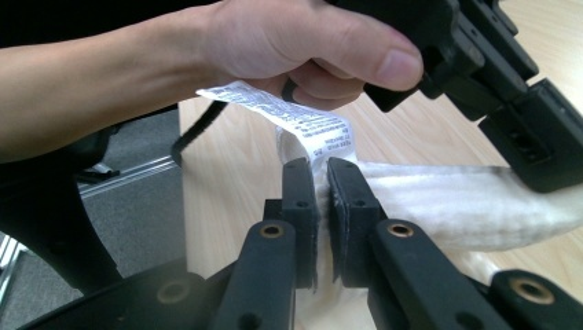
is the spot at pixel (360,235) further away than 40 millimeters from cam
Yes.
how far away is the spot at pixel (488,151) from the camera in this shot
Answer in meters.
Roughly 0.267 meters from the viewpoint.
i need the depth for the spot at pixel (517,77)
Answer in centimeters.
I'd say 11.1 centimeters.
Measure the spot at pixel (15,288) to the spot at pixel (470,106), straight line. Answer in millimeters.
Roughly 1407 millimeters.
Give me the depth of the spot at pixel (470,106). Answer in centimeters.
Close to 11.9 centimeters.
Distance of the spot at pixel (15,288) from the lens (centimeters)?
That's 100.5 centimeters.
